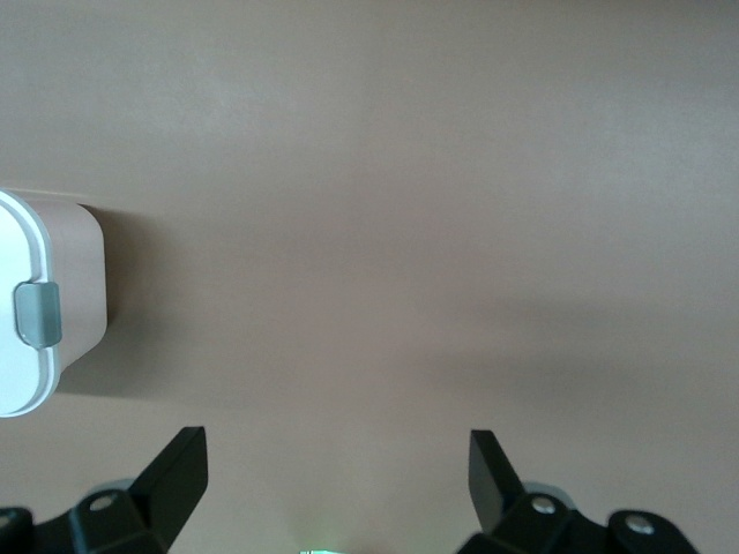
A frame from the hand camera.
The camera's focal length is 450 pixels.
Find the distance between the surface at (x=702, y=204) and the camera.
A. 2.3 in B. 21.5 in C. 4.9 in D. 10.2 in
B
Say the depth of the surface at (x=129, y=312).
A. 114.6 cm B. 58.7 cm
B
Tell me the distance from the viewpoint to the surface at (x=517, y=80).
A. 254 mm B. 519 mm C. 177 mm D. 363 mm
B
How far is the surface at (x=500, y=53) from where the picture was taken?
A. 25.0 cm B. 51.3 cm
B
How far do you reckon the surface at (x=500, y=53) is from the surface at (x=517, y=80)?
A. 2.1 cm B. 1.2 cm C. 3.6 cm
C
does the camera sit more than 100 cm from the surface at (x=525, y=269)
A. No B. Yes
A
